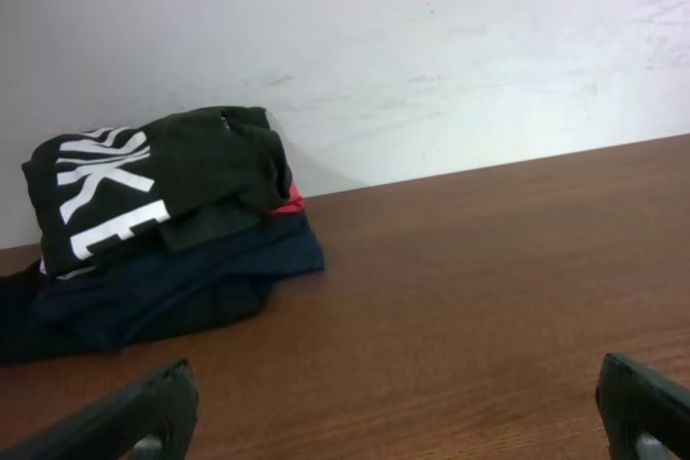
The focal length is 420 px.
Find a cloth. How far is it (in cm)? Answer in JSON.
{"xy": [119, 179], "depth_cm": 37.4}
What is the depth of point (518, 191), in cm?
56.3
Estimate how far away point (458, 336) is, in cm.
34.1
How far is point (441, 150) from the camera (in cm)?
62.3
